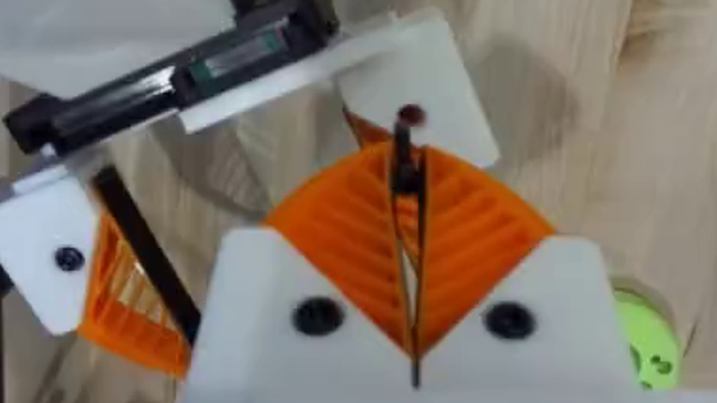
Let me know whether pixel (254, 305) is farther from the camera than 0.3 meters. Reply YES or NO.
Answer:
NO.
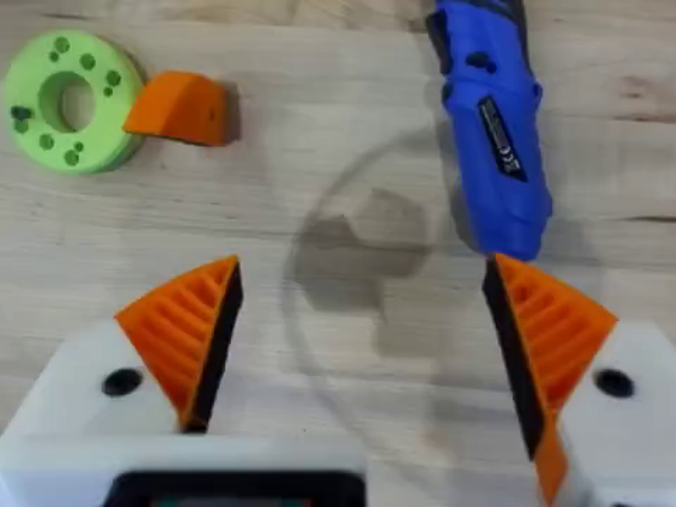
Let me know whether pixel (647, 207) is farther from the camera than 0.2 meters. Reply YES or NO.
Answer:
YES.
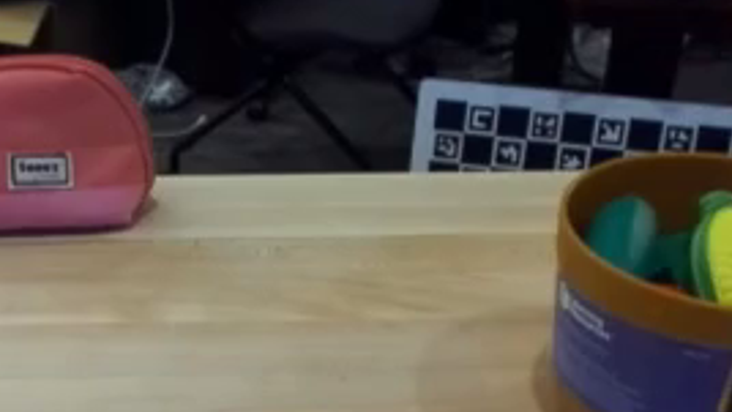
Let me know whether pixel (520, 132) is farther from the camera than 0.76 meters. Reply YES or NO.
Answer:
YES.
